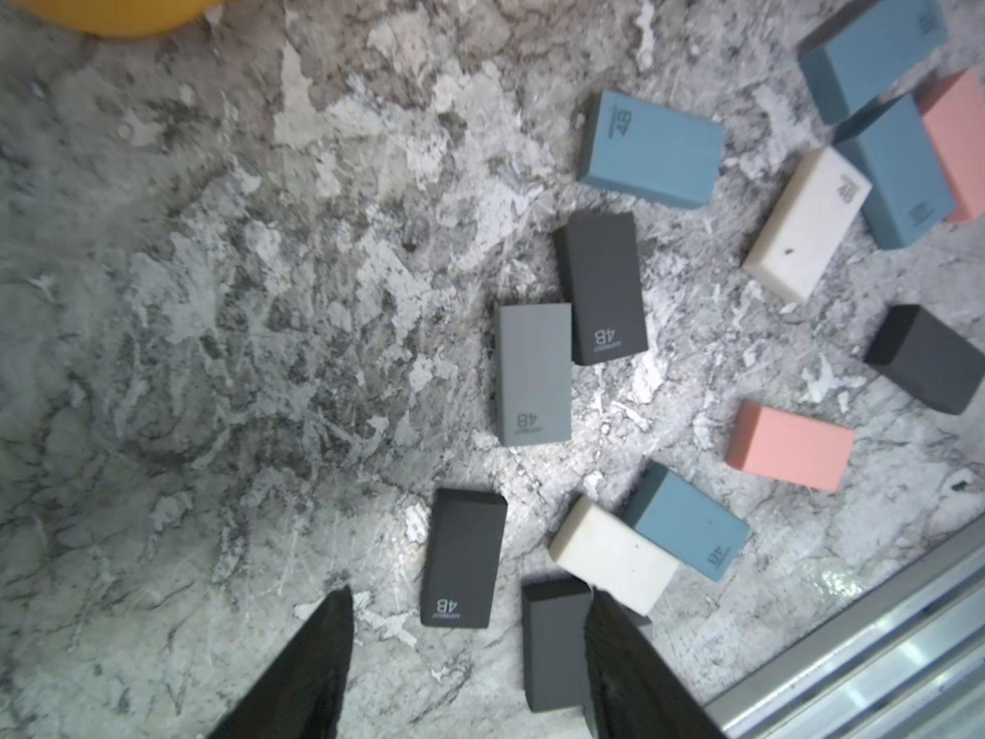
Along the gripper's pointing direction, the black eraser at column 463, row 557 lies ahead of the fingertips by 0.04 m.
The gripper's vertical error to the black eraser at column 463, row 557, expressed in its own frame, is 0.03 m down.
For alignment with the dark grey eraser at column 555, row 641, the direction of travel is right.
